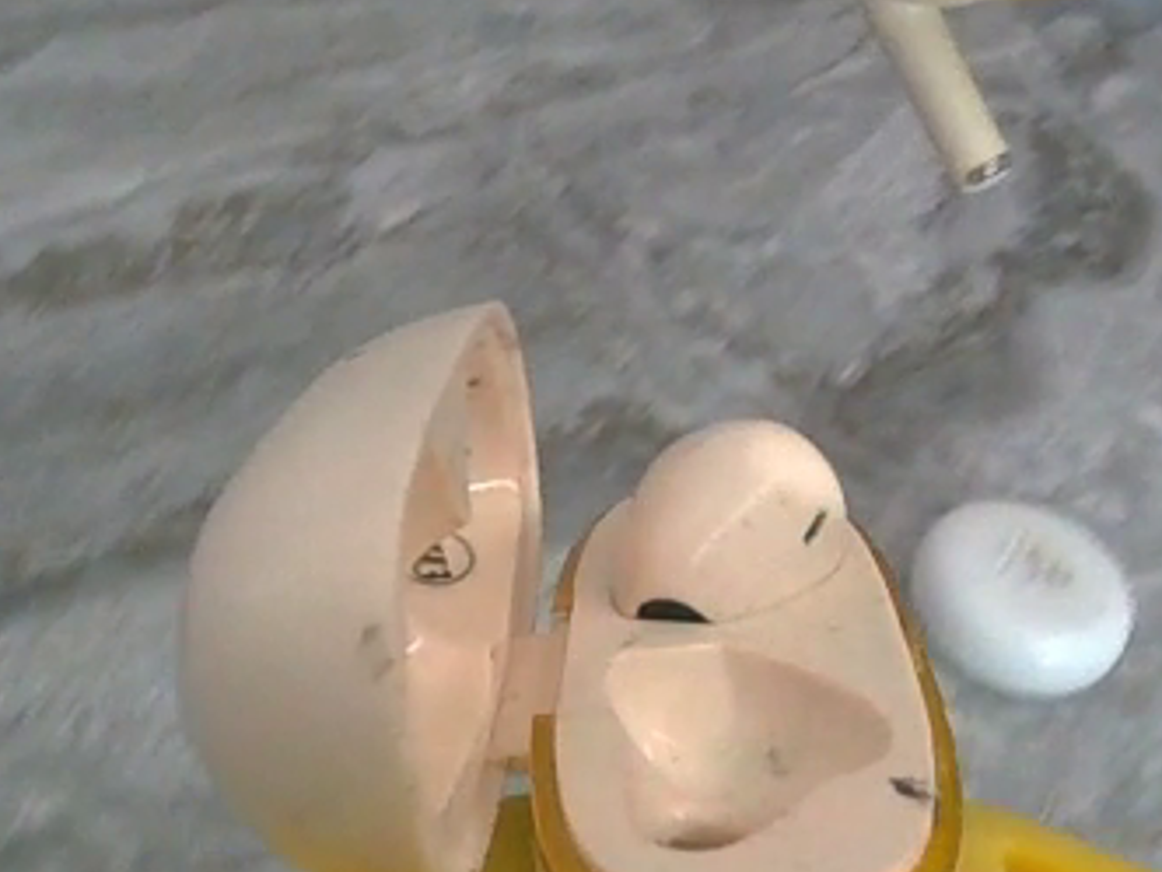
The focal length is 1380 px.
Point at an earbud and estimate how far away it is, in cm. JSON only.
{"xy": [740, 527], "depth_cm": 8.9}
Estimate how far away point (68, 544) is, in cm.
28.2
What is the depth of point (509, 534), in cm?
9.8
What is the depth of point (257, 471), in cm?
6.8
